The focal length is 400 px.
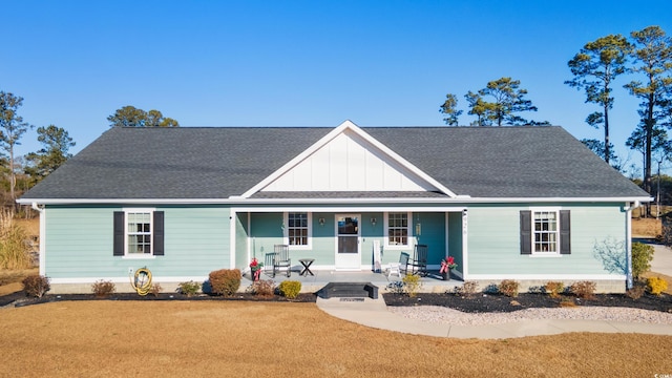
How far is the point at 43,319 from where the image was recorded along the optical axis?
9914mm

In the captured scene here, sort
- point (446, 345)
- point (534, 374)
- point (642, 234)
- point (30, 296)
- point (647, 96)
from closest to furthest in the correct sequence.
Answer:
point (534, 374) < point (446, 345) < point (30, 296) < point (642, 234) < point (647, 96)

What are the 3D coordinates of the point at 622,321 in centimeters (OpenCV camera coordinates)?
(699, 324, 973)

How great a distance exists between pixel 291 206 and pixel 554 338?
834 centimetres

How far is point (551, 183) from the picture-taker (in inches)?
536

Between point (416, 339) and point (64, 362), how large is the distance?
261 inches

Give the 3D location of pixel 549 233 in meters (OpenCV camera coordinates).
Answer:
(7.05, 1.47, 13.14)

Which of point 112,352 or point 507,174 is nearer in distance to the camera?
point 112,352

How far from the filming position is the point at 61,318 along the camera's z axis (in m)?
10.0

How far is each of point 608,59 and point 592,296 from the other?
3350 centimetres

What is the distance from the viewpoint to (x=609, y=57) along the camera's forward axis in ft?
119

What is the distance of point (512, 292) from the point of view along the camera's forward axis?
1236 cm

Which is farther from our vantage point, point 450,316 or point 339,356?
point 450,316

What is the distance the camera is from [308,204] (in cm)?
1331

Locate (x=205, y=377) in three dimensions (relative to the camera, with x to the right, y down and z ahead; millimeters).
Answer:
(-2138, 3082, 6512)

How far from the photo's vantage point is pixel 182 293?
12891mm

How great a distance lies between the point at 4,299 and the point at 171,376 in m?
9.43

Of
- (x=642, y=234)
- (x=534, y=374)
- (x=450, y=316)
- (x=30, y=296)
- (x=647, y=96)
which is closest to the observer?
(x=534, y=374)

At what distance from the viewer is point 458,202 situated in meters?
13.1

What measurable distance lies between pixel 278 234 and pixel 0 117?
50.3 meters

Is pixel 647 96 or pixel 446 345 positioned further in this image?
pixel 647 96

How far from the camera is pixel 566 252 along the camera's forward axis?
42.6 ft

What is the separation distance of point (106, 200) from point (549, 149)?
54.4 ft
